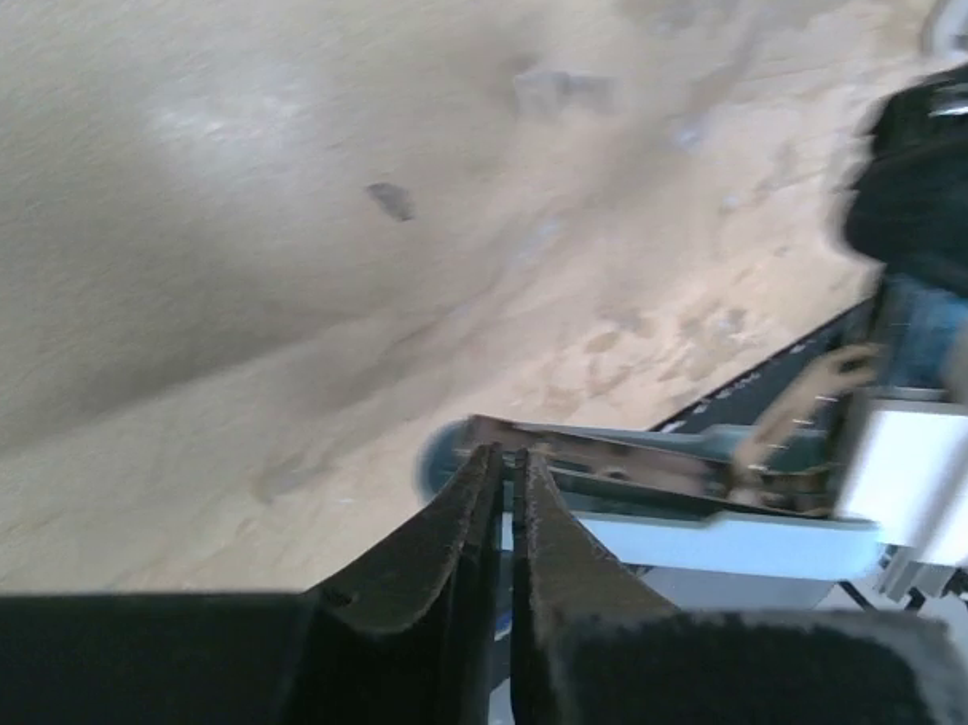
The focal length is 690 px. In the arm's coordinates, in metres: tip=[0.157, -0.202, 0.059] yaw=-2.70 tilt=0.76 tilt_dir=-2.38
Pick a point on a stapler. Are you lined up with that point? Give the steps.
Stapler: pixel (720, 539)
Where the gripper would land if it went straight down: (379, 352)
Offset right in the picture ≈ 0.022 m
Offset up in the picture ≈ -0.007 m
Picture right, in the arm's axes = (cos(yaw), sin(yaw)) = (cos(-2.70), sin(-2.70)) = (-0.904, -0.427)
Picture up, in the arm's axes = (-sin(yaw), cos(yaw)) = (0.427, -0.904)
Move = offset right * picture right + offset up * picture up = 0.022 * (-0.904, -0.427) + (-0.007) * (0.427, -0.904) = (-0.023, -0.003) m
Target = tip + move = (0.157, -0.202) + (-0.023, -0.003) = (0.134, -0.205) m
Length of the move = sqrt((-0.023)^2 + (-0.003)^2) = 0.023 m
Lined up (within 0.02 m)? 0.023 >= 0.02, so no
